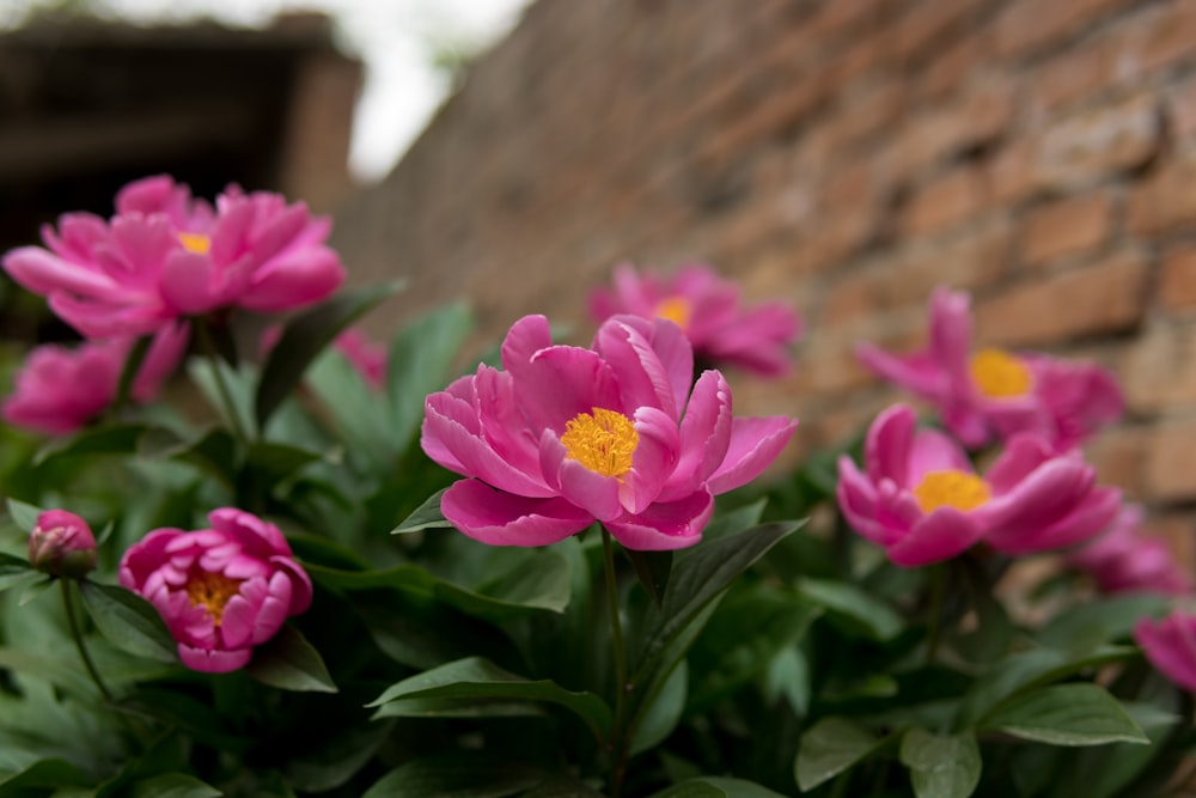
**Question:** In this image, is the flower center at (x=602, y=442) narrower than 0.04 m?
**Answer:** Yes.

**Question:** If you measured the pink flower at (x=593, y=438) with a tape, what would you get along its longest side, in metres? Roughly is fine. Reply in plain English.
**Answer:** A ruler laid along the pink flower at (x=593, y=438) would read about 0.12 m.

